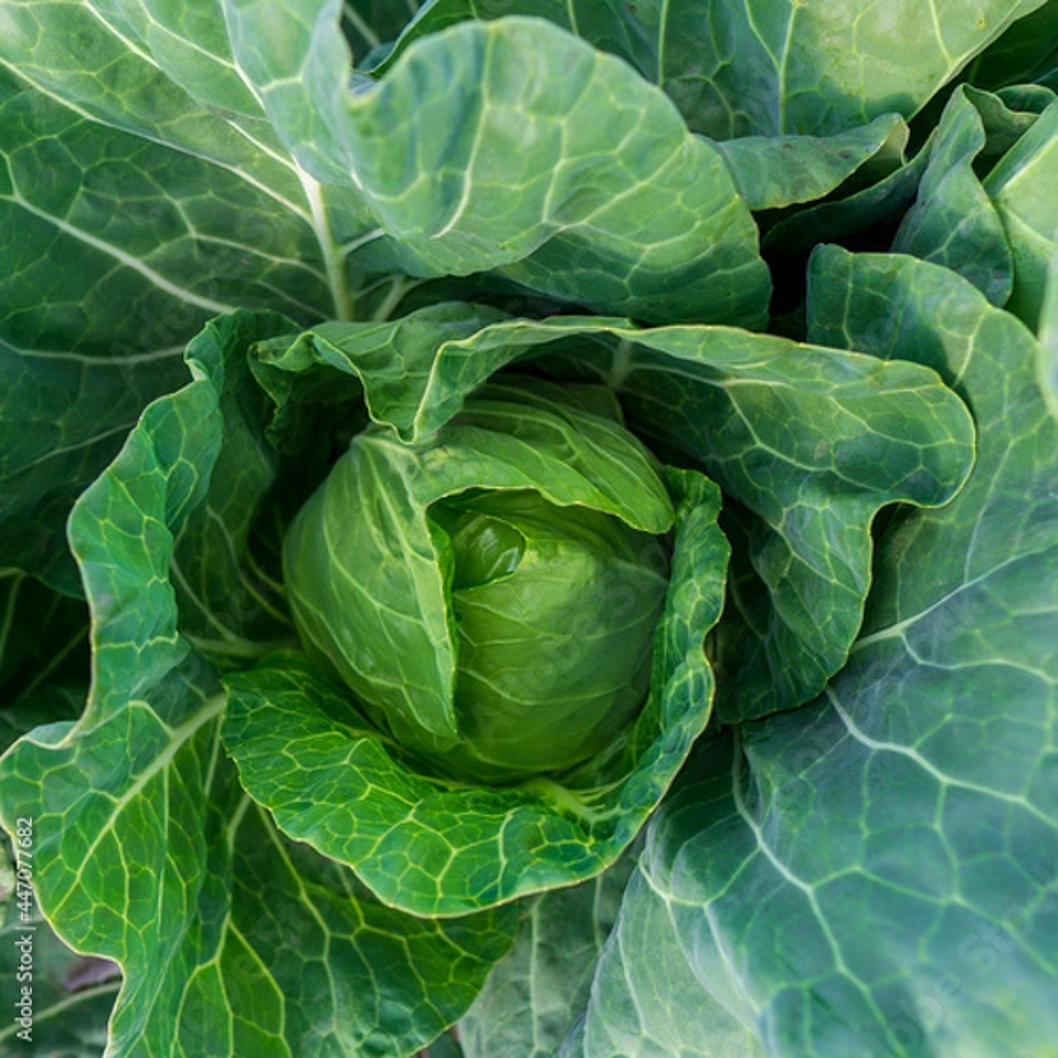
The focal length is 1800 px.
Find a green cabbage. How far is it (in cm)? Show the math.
Pixel: (489, 582)
Edge pixels: (394, 734), (591, 413)
Apparent size = √((591 − 394)² + (734 − 413)²) = 377 px
Real size ≈ 14.6 cm
Distance = focal length × real size / apparent size = 1800 × 14.6 / 377 = 69.7 cm
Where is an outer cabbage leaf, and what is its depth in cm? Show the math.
Pixel: (478, 820)
Edge pixels: (281, 827), (711, 683)
Apparent size = √((711 − 281)² + (827 − 683)²) = 453 px
Real size ≈ 17.2 cm
Distance = focal length × real size / apparent size = 1800 × 17.2 / 453 = 68.3 cm
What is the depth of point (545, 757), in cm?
73.8
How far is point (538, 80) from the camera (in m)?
0.547
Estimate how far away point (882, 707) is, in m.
0.645
